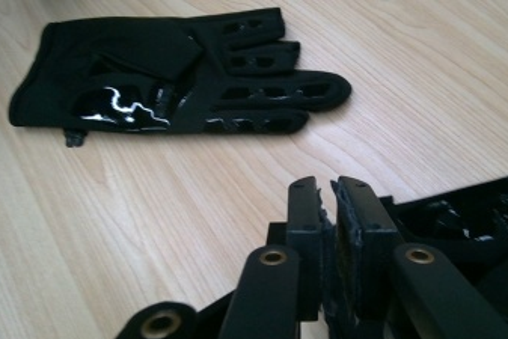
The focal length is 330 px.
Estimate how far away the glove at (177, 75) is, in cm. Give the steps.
Actual size ≈ 18.5 cm
Endpoints: (19, 86), (293, 68)
Apparent size = √((293 − 19)² + (86 − 68)²) = 275 px
Depth = focal length × actual size ÷ apparent size = 330 × 18.5 ÷ 275 = 22.2 cm
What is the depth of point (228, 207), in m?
0.189
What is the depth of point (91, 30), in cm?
23.6
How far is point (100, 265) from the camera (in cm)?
18.1
